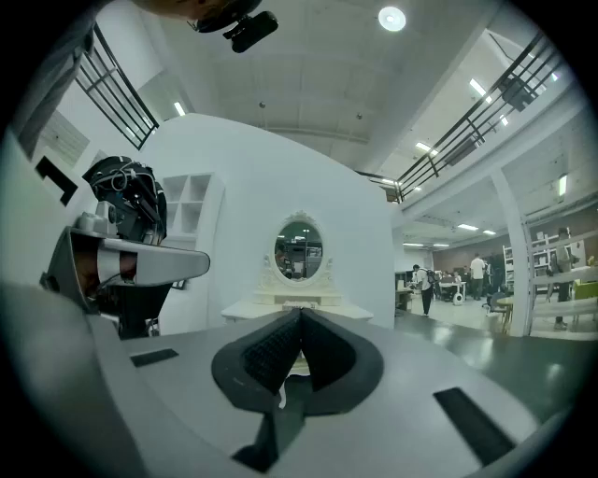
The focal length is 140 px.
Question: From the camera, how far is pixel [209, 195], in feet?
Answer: Around 4 feet.

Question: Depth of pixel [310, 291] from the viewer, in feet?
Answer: Around 4 feet.

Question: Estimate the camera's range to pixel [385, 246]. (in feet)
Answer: Around 5 feet.

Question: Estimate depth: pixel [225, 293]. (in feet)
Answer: Around 4 feet.

